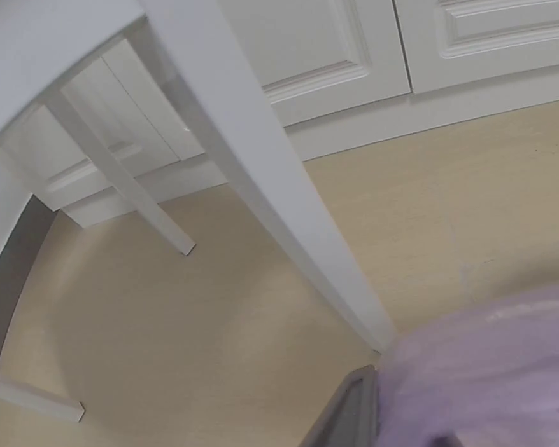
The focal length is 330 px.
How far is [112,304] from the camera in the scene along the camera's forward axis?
587 millimetres

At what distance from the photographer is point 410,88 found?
431 millimetres

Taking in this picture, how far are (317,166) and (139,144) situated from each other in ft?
1.016

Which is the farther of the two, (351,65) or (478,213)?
(351,65)

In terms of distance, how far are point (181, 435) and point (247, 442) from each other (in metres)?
0.097

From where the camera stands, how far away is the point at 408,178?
45.2cm

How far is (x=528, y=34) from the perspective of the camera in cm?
32.3

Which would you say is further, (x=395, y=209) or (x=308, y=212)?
(x=395, y=209)

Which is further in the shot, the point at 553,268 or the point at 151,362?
the point at 151,362

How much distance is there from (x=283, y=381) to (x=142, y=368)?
0.767ft

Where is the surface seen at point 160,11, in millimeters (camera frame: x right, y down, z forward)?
(-39, -61, 88)

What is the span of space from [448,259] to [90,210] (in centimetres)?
74.6

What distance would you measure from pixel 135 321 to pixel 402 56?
0.570 m

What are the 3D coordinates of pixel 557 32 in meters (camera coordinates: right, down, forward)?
(0.373, -0.276, 0.307)

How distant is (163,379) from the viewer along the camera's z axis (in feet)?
1.454

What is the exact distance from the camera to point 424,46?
0.373m

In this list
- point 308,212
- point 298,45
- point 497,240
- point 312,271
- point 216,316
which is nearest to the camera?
point 308,212

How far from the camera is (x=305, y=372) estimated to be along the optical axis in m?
0.359

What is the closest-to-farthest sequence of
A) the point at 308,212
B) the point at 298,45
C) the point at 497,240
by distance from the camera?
the point at 308,212
the point at 497,240
the point at 298,45

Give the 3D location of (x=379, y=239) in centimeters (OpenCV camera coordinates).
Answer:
(12.9, 2.2, 41.7)

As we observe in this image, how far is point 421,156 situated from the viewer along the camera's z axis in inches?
18.41

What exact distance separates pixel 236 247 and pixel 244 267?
4.5cm

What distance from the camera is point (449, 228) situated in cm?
37.6
